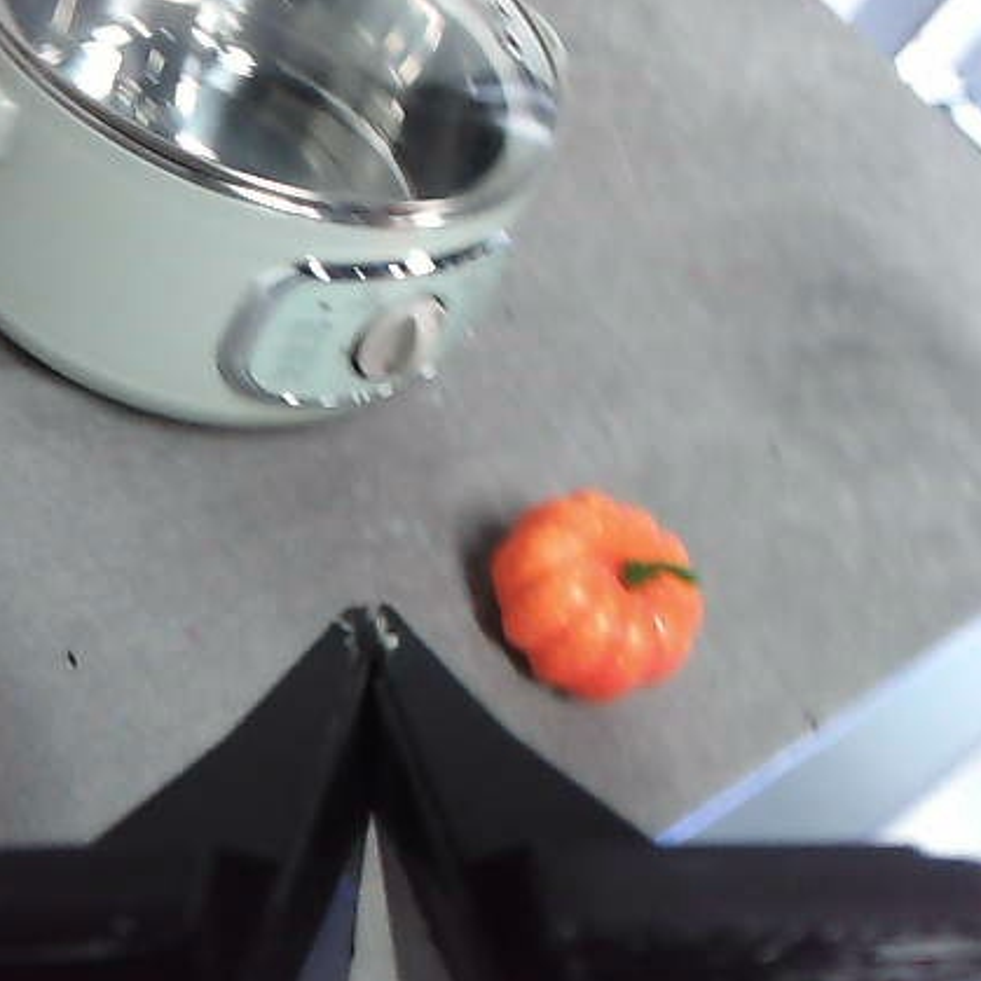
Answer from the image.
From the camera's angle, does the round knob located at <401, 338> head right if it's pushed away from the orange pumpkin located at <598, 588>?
no
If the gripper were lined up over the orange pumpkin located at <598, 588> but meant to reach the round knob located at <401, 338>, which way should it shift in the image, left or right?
left
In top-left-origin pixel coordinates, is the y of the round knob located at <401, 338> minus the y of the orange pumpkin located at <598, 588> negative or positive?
negative
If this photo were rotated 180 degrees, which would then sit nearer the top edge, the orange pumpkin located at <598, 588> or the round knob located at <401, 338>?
the orange pumpkin
